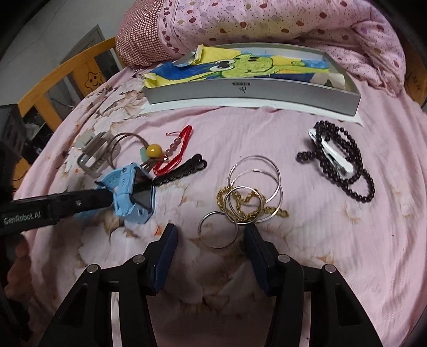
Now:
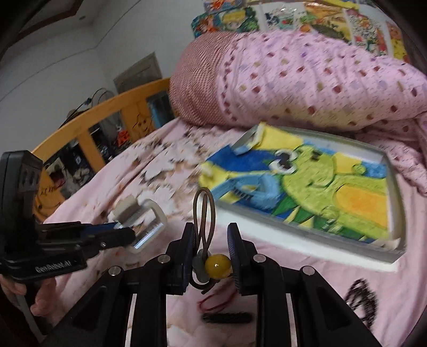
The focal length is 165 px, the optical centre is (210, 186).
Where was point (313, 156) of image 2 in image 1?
[251, 59]
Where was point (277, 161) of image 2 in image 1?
[217, 65]
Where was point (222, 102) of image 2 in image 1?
[164, 38]
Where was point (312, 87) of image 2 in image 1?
[241, 8]
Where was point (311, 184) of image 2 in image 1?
[249, 71]
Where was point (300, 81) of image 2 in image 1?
[230, 6]
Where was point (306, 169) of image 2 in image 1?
[244, 65]
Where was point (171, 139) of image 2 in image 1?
[120, 83]
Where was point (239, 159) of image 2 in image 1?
[181, 71]
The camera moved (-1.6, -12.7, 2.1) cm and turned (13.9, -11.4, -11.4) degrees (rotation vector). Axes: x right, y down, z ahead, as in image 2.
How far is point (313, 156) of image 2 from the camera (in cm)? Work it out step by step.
Same point in image 1: (251, 59)
Lens distortion: too large to triangulate
Estimated depth ≈ 30.0 cm
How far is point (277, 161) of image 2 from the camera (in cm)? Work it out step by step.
Same point in image 1: (217, 65)
Lens distortion: too large to triangulate
Estimated depth ≈ 32.1 cm
